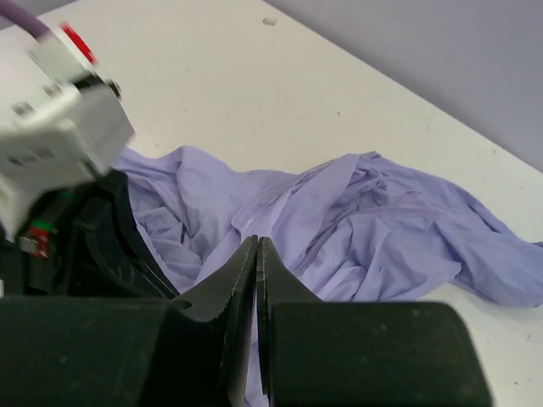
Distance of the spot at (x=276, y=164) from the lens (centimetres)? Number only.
50.2

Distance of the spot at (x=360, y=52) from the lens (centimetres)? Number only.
67.3

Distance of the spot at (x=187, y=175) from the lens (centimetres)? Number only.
38.7

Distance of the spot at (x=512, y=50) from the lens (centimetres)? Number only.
51.6

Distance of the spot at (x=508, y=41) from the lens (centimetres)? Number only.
51.3

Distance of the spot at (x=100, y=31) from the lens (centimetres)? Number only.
57.4

